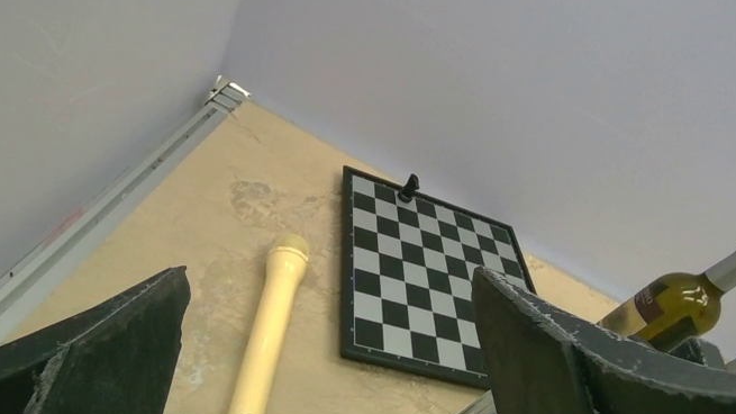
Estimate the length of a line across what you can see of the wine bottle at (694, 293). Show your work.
Physical size ≈ 6.5 cm
Endpoints: (685, 273), (711, 329)
Size in the image = sqrt((711 - 685)^2 + (329 - 273)^2) = 62 px
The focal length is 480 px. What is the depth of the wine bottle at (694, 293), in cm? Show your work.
Depth = focal length * physical size / size in the image = 480 * 6.5 / 62 = 50.3 cm
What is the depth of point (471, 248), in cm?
72.8
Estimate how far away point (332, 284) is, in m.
0.588
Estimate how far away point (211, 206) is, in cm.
59.2
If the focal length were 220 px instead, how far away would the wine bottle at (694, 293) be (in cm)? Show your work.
Depth = focal length * physical size / size in the image = 220 * 6.5 / 62 = 23.1 cm
